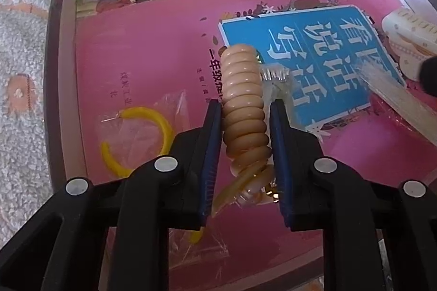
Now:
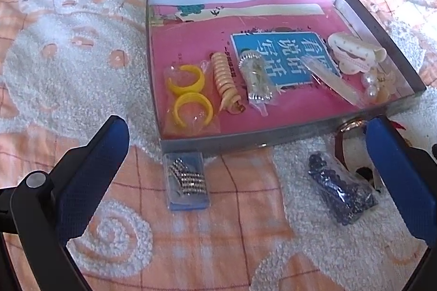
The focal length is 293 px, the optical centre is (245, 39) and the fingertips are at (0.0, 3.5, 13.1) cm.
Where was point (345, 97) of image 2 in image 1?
[424, 132]
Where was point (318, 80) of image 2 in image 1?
[382, 103]
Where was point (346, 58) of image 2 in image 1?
[411, 52]
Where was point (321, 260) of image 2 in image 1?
out of view
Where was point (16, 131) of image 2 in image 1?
out of view
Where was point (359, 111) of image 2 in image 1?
out of view
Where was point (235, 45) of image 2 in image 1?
[229, 43]
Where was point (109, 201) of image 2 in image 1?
out of view
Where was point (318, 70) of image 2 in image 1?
[378, 81]
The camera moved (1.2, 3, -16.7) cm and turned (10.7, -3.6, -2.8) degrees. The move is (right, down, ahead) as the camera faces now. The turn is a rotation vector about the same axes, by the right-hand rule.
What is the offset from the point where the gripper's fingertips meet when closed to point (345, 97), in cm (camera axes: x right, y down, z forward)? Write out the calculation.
In image 1: (424, 132)
Lens distortion: too large to triangulate
Estimated depth: about 28.5 cm
Right of the camera: about 10.3 cm
Down from the camera: about 5.9 cm
From the fingertips = (right, down, depth) - fingertips = (10.3, 5.9, 28.5) - (0.0, 3.5, 13.1) = (10.3, 2.4, 15.4) cm
Is that point where the fingertips would close? no
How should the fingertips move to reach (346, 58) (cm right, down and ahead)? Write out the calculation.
In image 1: (411, 52)
Lens distortion: too large to triangulate
Estimated depth: about 35.1 cm
Right of the camera: about 12.6 cm
Down from the camera: about 2.3 cm
From the fingertips = (right, down, depth) - fingertips = (12.6, 2.3, 35.1) - (0.0, 3.5, 13.1) = (12.6, -1.2, 22.0) cm
Is that point where the fingertips would close? no
